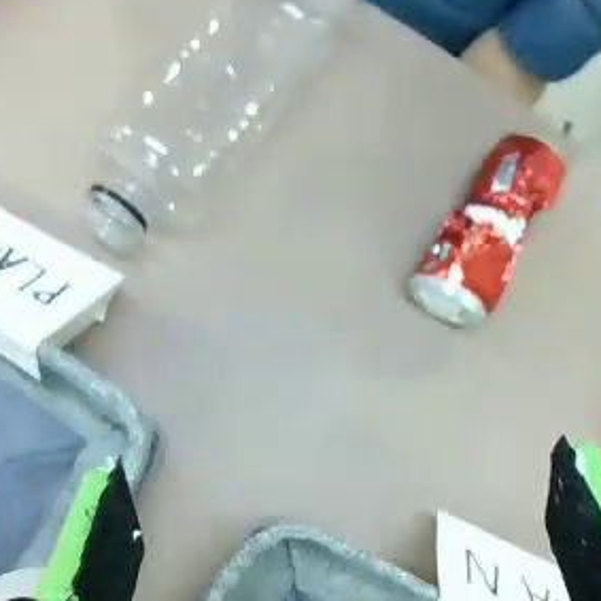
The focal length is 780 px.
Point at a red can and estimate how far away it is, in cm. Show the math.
Pixel: (487, 228)
Edge pixels: (435, 319), (546, 143)
Size in pixels = sqrt((546 - 435)^2 + (319 - 143)^2) = 208 px
True size ≈ 13.4 cm
Depth = focal length * true size / size in pixels = 780 * 13.4 / 208 = 50.2 cm
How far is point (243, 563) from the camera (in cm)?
33.2
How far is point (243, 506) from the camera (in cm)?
43.3
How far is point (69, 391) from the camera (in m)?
0.39
